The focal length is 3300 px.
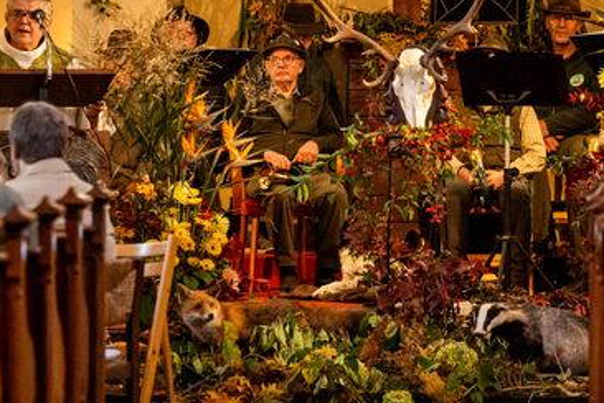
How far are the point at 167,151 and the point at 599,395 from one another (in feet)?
16.9

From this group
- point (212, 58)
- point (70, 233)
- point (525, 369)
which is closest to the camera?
point (70, 233)

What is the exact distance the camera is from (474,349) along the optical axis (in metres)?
13.3

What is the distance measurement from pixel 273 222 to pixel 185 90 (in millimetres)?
2849

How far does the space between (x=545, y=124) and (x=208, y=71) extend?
2.86 m

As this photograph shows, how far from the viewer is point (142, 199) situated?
1370 centimetres

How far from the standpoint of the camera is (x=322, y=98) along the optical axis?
18050mm

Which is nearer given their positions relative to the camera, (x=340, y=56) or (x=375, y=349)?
(x=375, y=349)

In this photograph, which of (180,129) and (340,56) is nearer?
(180,129)

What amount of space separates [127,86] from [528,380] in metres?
2.22

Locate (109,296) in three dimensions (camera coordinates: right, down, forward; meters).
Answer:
(-0.65, 0.32, 11.15)

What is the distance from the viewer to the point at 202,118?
1453 cm

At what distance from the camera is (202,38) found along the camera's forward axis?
58.4 ft

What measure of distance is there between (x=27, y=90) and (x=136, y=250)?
214 cm

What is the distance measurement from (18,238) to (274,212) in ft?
30.1

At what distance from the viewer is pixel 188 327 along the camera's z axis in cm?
1344

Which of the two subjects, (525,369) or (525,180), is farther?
(525,180)

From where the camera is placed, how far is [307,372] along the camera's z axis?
42.0 ft

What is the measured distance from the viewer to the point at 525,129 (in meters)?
17.2

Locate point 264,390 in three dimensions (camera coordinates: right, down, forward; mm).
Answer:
(-144, 734, 12803)

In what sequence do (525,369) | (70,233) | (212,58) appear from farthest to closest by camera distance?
(212,58) > (525,369) > (70,233)

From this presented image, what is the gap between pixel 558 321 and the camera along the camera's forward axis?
1371cm

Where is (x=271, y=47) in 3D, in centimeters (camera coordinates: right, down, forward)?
(-16, -83, 1783)
